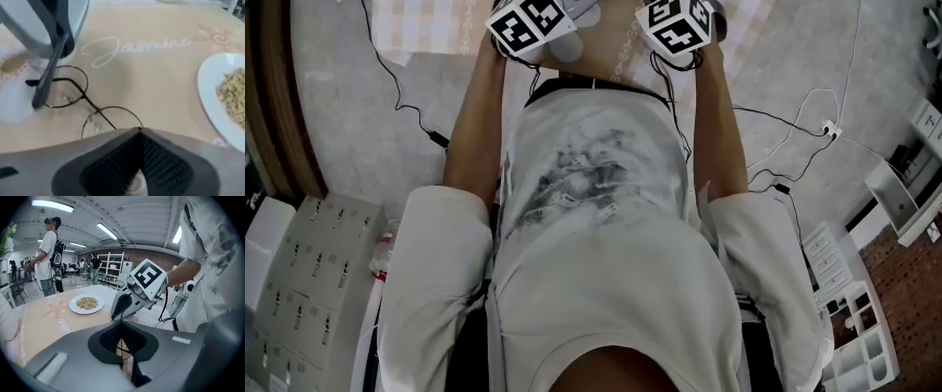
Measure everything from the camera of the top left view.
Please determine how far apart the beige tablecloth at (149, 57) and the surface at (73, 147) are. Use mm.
145 millimetres
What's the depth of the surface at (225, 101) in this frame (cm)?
12.9 centimetres
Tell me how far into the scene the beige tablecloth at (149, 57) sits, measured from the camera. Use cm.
18.1 centimetres
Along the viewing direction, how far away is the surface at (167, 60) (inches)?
6.9 inches
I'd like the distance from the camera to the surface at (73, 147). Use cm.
8.3 centimetres
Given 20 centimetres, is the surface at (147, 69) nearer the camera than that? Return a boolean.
true
